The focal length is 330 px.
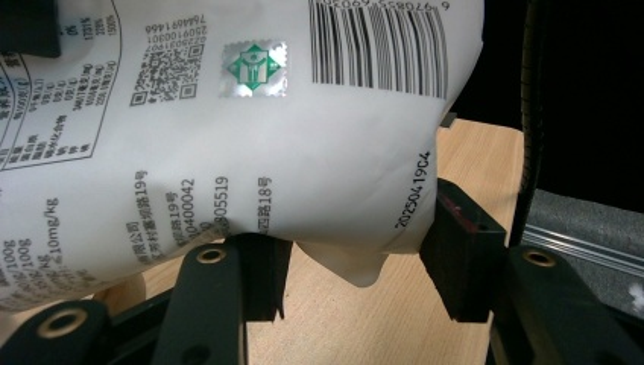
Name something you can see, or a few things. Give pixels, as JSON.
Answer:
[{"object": "white pouch", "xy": [251, 130]}]

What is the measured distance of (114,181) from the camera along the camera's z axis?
82mm
